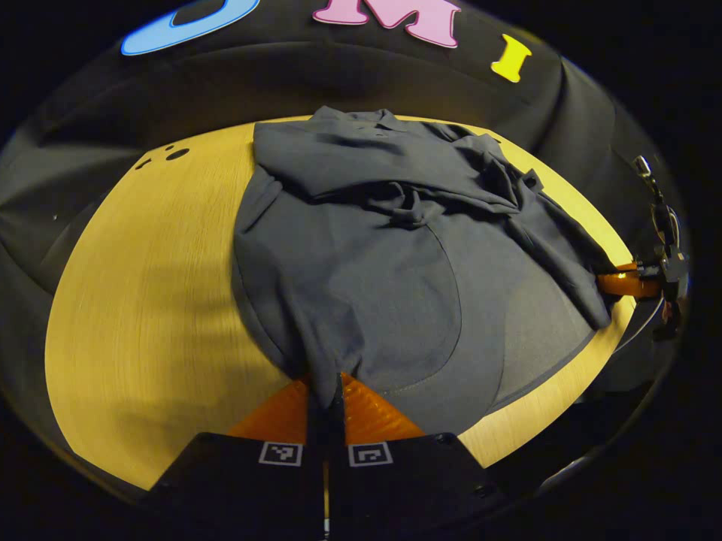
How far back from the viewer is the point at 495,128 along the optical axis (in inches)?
24.95

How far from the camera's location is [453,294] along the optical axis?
191 millimetres

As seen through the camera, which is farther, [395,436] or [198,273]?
[198,273]

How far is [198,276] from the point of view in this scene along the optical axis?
176mm

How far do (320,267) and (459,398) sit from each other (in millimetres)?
156

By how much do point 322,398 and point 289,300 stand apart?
0.082m

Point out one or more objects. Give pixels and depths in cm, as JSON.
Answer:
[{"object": "table", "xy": [149, 300], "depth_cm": 15.2}, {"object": "shirt", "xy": [374, 248], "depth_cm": 21.0}]

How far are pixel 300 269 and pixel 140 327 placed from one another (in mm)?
158

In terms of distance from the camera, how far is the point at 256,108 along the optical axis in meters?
0.400

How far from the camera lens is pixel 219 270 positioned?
183mm

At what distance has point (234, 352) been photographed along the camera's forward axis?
0.468 feet

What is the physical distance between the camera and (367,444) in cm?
6.4

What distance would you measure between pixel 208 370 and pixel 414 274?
0.181 metres

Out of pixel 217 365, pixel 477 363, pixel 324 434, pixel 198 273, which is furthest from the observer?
pixel 198 273

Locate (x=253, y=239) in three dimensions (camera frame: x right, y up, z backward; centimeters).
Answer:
(-9.6, 3.3, -20.0)

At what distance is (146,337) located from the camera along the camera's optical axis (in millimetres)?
131

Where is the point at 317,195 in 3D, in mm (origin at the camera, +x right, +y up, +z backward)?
(-43, 88, -236)

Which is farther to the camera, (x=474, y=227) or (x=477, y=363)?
(x=474, y=227)
